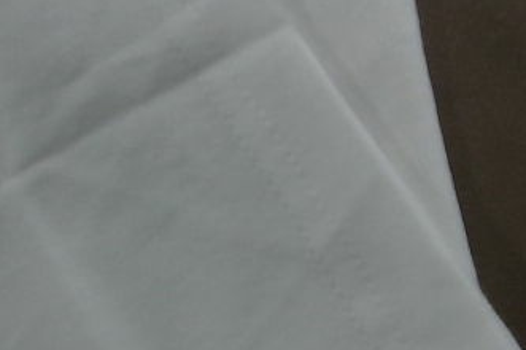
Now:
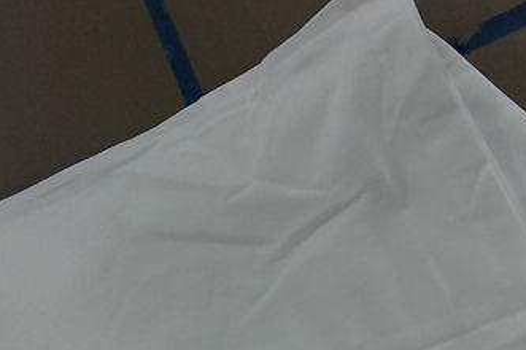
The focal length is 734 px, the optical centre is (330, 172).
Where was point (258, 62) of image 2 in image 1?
out of view
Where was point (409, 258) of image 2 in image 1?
out of view
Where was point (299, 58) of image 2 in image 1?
out of view
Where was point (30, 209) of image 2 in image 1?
out of view
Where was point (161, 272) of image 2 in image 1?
out of view
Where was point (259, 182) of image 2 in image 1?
out of view
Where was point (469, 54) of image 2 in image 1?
out of view
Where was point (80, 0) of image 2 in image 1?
out of view
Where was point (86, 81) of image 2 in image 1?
out of view
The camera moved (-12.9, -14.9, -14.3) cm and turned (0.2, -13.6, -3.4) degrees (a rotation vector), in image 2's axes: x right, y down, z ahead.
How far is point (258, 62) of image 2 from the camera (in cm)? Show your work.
In image 1: out of view, so can't triangulate
Estimated depth ~ 35.7 cm
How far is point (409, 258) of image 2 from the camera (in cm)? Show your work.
In image 1: out of view, so can't triangulate
Estimated depth ~ 32.6 cm
